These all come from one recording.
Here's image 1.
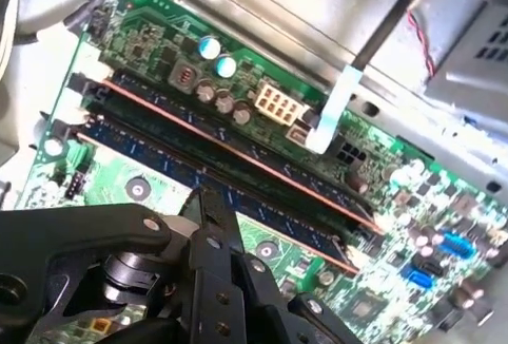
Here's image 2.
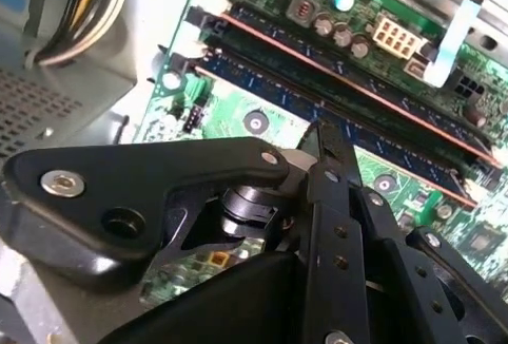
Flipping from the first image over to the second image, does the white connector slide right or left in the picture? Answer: right
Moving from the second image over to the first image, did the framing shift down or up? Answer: up
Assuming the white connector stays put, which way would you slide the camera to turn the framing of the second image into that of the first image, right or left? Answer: right
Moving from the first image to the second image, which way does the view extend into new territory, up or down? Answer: down
